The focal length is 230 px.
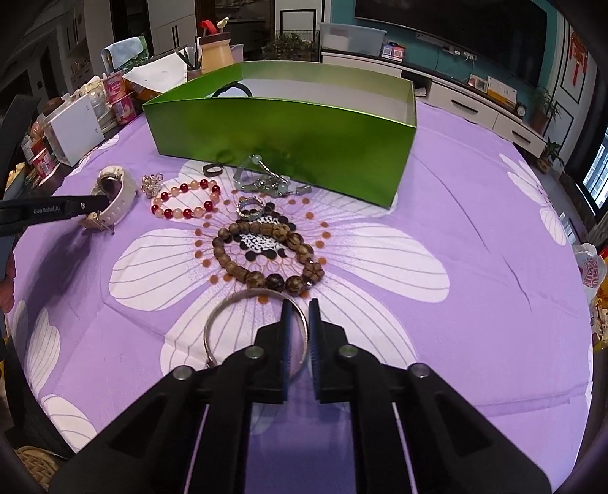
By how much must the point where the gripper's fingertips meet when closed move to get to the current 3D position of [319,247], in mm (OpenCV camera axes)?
(12, -36, 30)

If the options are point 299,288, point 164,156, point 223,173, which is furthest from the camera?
point 164,156

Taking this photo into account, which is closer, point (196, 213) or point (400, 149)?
point (400, 149)

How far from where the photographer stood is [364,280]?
0.14 m

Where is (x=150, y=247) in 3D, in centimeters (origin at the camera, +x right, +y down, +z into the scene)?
(-11.8, 0.0, 15.8)

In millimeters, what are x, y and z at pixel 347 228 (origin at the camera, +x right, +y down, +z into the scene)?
(35, -13, 169)

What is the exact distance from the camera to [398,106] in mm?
269

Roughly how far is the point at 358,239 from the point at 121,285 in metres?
0.18

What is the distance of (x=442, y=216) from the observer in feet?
0.59

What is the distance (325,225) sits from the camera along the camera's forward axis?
0.17 metres

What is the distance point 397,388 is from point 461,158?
1.043 ft

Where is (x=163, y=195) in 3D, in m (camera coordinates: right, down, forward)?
(-0.129, -0.048, 0.189)

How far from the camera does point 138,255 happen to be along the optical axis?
152 millimetres

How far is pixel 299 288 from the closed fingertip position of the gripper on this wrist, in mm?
14

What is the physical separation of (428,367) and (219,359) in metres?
0.10

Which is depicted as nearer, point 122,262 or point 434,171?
point 122,262

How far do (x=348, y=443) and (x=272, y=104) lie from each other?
0.22m

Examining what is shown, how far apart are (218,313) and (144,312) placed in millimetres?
55

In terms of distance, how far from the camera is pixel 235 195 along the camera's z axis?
0.19 metres

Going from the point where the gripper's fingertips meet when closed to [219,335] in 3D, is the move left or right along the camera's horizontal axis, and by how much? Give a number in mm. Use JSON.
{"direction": "left", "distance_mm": 48}

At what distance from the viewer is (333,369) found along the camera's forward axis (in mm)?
73

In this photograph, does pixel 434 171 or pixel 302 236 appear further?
pixel 434 171

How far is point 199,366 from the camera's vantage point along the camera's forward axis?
10.9 centimetres

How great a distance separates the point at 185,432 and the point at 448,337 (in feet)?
0.48

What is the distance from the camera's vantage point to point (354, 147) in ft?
0.50

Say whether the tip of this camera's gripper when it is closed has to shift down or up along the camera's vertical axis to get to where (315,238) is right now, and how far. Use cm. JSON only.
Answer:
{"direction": "up", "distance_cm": 4.3}

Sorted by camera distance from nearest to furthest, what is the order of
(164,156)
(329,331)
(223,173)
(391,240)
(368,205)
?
(329,331) < (391,240) < (368,205) < (223,173) < (164,156)
